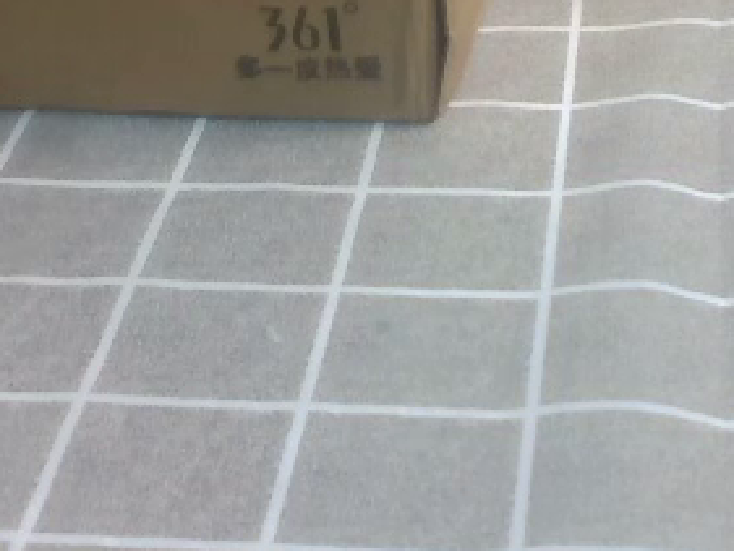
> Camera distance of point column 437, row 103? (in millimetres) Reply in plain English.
In camera coordinates, point column 437, row 103 has a depth of 405 millimetres.
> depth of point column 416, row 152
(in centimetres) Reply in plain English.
Point column 416, row 152 appears at a camera distance of 40.1 centimetres.
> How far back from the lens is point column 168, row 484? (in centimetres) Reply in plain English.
Point column 168, row 484 is at a depth of 31.6 centimetres.
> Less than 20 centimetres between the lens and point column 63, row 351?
No.
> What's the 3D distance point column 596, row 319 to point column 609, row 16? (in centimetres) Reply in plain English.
Measured in 3D, the distance from point column 596, row 319 to point column 609, row 16 is 13.4 centimetres.
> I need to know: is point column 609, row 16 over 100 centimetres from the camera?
No.
